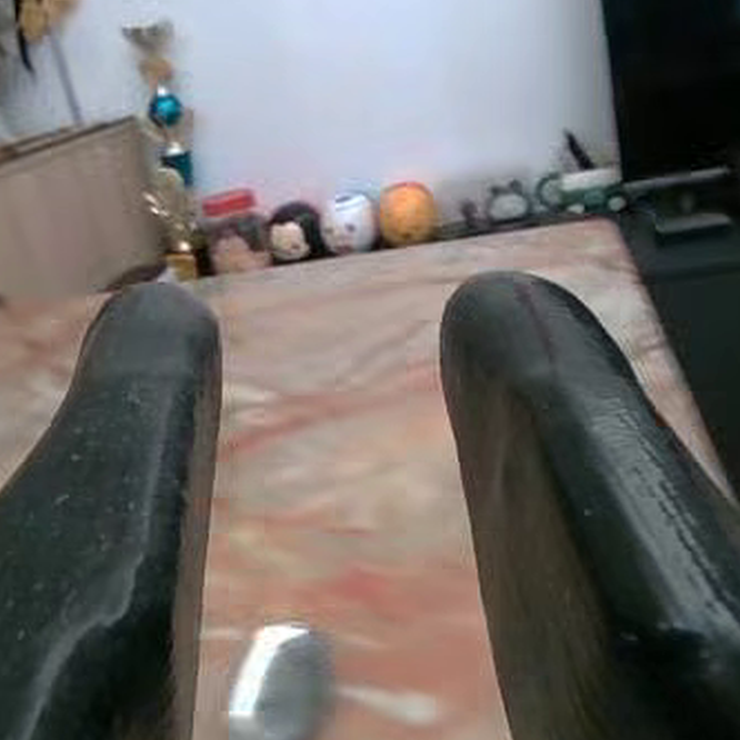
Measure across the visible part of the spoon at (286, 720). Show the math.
True size ≈ 3.4 cm
Endpoints: (227, 720), (323, 720)
Size in the image = 323 − 227 = 96 px
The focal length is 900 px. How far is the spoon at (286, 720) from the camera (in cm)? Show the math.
Distance from the camera = focal length × true size / size in the image = 900 × 3.4 / 96 = 31.9 cm
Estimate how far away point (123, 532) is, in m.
0.06
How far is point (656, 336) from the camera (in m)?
0.59
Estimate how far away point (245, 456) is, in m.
0.55
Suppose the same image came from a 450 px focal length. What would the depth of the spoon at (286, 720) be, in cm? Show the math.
Distance from the camera = focal length × true size / size in the image = 450 × 3.4 / 96 = 15.9 cm
